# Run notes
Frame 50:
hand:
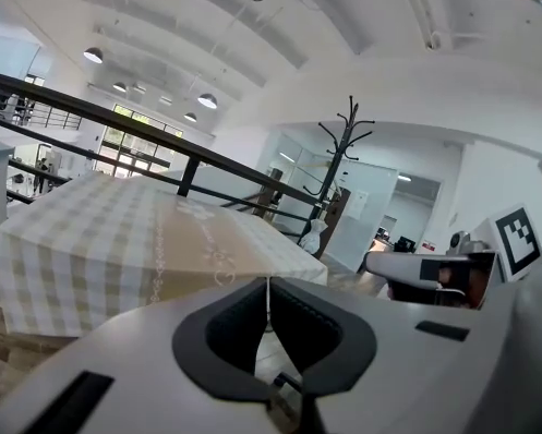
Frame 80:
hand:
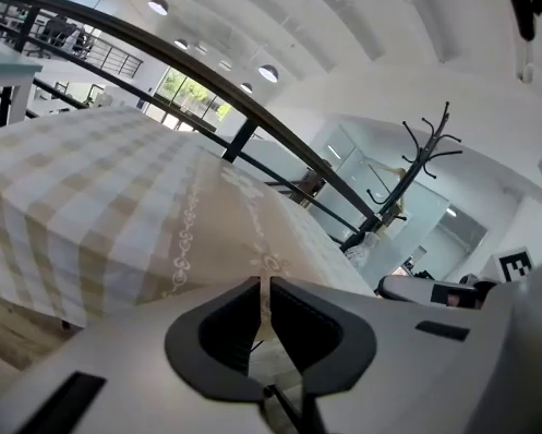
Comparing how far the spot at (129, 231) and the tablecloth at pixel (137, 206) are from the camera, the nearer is the spot at (129, 231).
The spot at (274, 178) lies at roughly 82 cm from the camera.
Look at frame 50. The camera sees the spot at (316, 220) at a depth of 99 cm.
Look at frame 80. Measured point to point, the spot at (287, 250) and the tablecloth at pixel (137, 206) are 30 cm apart.
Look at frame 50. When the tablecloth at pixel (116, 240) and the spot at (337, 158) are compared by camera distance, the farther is the spot at (337, 158).
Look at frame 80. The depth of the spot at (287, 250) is 37 cm.
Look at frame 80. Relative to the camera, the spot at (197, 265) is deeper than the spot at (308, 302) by 11 cm.
